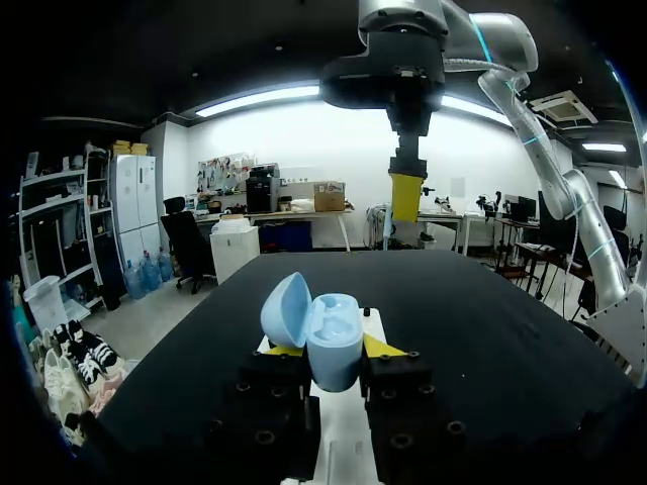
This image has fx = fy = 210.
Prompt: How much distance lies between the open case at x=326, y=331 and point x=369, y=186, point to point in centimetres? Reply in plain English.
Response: The distance separating the open case at x=326, y=331 and point x=369, y=186 is roughly 300 cm.

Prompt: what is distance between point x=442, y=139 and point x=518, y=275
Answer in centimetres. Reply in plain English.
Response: A string stretched from point x=442, y=139 to point x=518, y=275 would measure 228 cm.

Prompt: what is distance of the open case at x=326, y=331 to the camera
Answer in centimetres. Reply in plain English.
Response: Measured from the camera, the open case at x=326, y=331 is 9 cm away.

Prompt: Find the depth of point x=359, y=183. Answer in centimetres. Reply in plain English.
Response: The distance between the lens and point x=359, y=183 is 289 cm.

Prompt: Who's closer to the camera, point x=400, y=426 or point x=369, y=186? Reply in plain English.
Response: Between point x=400, y=426 and point x=369, y=186, the one more in the foreground is point x=400, y=426.

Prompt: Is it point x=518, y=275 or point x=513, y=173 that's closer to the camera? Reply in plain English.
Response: Of point x=518, y=275 and point x=513, y=173, the camera is closer to point x=518, y=275.

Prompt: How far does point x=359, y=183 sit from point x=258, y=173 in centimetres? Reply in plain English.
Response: Measured in 3D, the distance from point x=258, y=173 to point x=359, y=183 is 140 cm.

